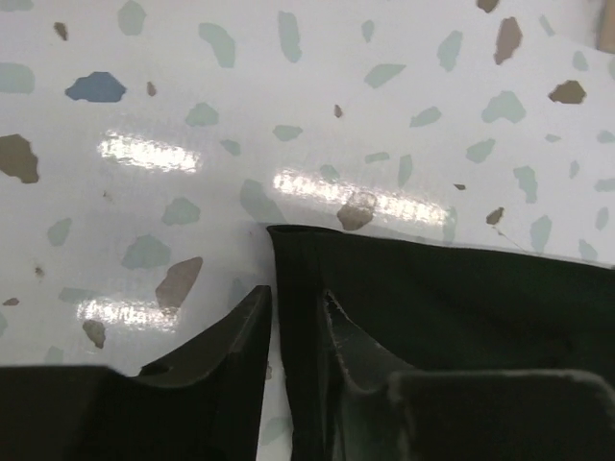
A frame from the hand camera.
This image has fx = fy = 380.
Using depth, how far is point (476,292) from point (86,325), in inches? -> About 6.5 inches.
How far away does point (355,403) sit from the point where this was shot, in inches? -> I'd say 1.8 inches.
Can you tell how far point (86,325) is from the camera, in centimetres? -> About 14.4 centimetres from the camera.
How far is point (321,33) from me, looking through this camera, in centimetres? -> That's 14.9 centimetres.
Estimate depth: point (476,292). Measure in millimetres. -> Maybe 171 millimetres.
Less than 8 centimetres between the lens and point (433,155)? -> No.
